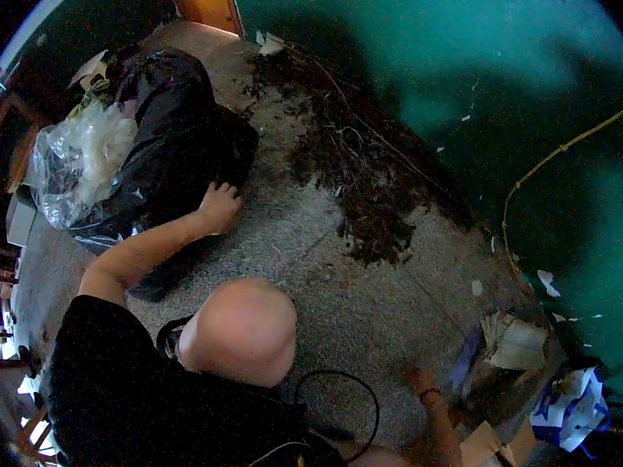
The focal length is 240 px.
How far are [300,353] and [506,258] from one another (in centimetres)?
68.9

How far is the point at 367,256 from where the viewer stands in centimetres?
61.5

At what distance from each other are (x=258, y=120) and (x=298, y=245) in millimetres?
436

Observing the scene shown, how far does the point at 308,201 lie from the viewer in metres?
0.65

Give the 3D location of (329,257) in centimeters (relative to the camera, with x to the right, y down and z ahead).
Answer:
(4.5, 6.1, 61.5)

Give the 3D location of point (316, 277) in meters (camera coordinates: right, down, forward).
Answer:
(0.012, 0.112, 0.607)

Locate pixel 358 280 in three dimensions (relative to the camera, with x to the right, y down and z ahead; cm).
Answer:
(12.1, 12.1, 60.7)

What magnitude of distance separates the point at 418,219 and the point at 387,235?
10.6cm

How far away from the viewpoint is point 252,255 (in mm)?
618

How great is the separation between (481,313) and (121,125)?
3.228 ft

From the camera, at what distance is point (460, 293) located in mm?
572

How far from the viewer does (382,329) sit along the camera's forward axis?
0.57 metres

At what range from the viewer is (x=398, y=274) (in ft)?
1.99

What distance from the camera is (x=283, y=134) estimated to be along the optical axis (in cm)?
69.5

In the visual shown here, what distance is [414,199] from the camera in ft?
2.09

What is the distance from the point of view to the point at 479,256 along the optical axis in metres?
0.59

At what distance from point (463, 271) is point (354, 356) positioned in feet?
1.29
